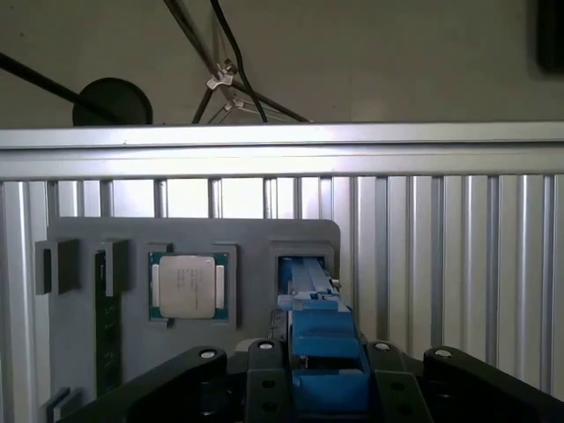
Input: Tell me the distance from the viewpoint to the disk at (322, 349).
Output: Maybe 4.3 inches.
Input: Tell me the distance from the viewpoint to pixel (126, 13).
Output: Maybe 41.3 inches.
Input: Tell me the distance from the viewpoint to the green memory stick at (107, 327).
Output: Maybe 9.1 inches.
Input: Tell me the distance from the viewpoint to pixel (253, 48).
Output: Maybe 41.4 inches.
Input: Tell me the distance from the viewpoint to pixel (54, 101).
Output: Maybe 42.0 inches.
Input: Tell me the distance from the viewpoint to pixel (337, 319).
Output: Maybe 4.7 inches.
